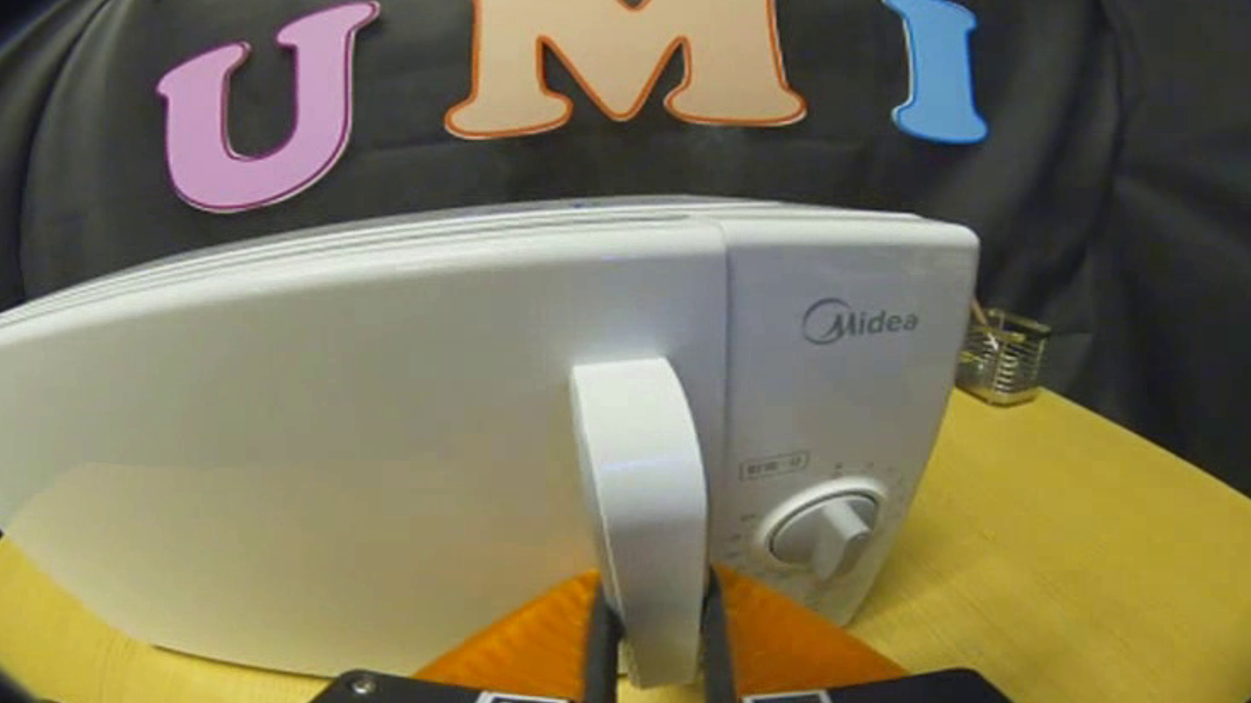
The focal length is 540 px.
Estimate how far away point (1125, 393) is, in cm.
58.9
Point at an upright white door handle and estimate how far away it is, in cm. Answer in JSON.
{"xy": [640, 500], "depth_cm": 10.1}
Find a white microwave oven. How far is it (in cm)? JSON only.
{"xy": [383, 434], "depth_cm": 11.8}
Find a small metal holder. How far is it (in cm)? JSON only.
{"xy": [1004, 352], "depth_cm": 48.5}
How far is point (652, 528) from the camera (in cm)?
10.3
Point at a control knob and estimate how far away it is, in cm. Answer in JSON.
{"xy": [823, 534], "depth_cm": 15.7}
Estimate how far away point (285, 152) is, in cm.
41.6
